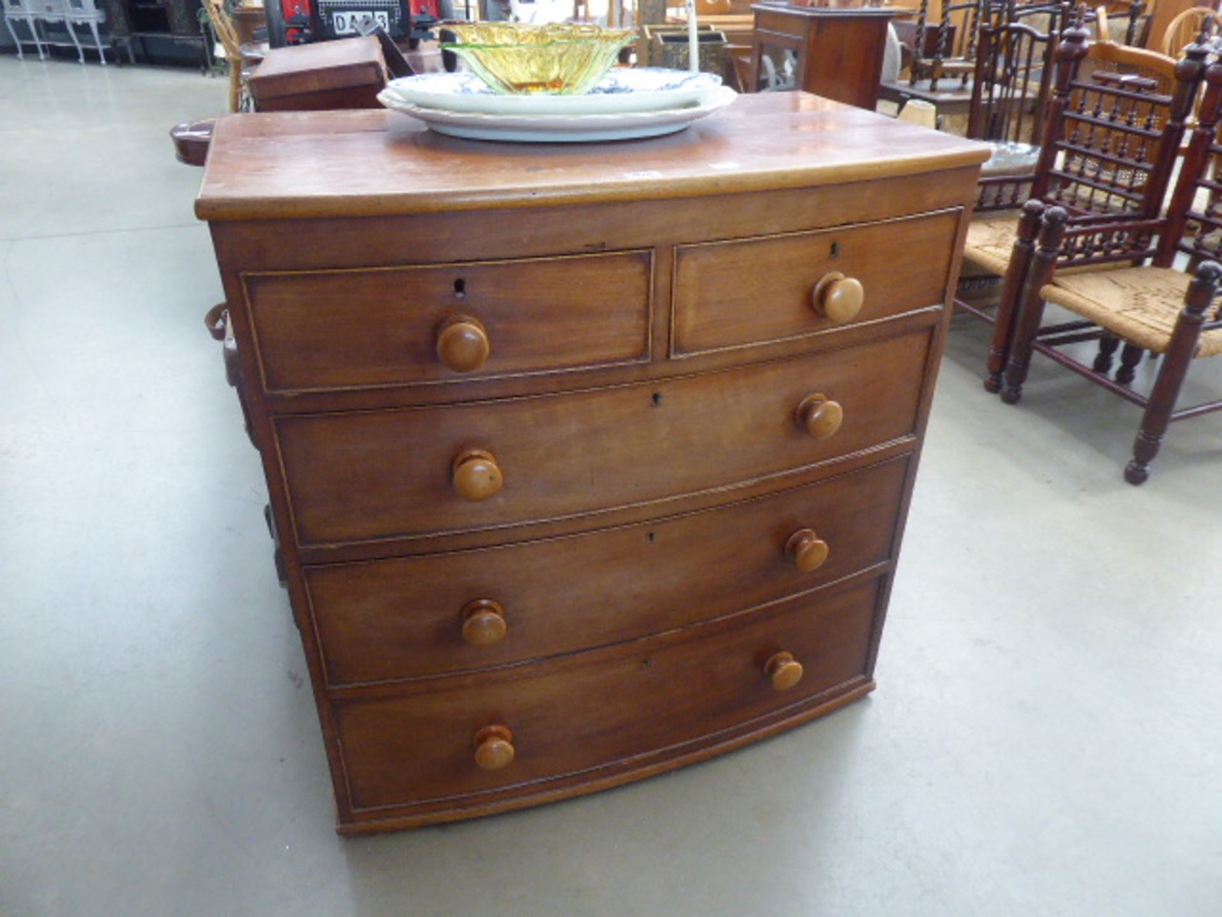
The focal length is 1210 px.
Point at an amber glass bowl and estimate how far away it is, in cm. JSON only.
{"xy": [539, 54], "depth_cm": 160.0}
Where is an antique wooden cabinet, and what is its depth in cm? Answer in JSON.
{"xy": [582, 429], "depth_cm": 160.0}
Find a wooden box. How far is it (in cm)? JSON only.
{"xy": [321, 76], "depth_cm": 192.4}
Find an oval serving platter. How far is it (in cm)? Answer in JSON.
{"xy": [561, 122], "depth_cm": 155.1}
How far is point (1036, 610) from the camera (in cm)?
252.0
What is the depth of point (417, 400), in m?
1.510
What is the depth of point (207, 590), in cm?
255.4
